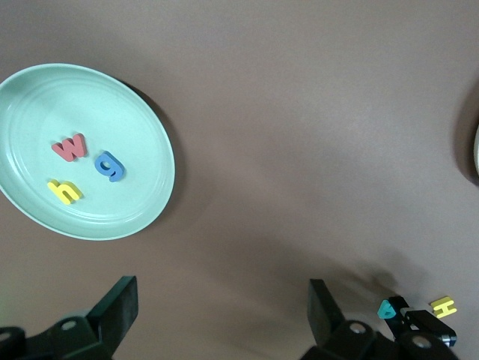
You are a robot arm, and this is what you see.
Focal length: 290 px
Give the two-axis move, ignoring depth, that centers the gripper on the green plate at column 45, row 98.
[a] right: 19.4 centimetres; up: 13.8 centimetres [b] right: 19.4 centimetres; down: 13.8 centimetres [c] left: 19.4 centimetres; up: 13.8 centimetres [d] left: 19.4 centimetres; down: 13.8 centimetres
[c] left: 19.4 centimetres; up: 13.8 centimetres
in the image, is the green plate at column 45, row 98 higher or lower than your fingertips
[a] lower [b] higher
[b] higher
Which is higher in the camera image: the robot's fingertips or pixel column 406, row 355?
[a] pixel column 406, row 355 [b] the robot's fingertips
[b] the robot's fingertips
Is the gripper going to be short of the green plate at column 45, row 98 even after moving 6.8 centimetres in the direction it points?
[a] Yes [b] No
[a] Yes
